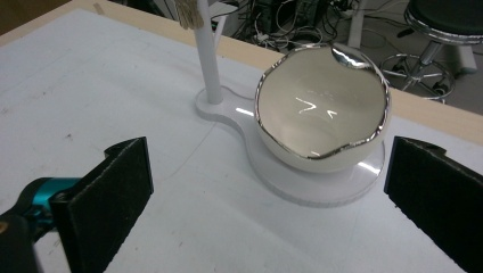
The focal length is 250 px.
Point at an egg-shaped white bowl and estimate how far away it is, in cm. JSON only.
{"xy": [322, 99], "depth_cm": 30.0}
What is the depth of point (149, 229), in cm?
26.0
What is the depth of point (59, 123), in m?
0.351
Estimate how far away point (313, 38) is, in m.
1.555
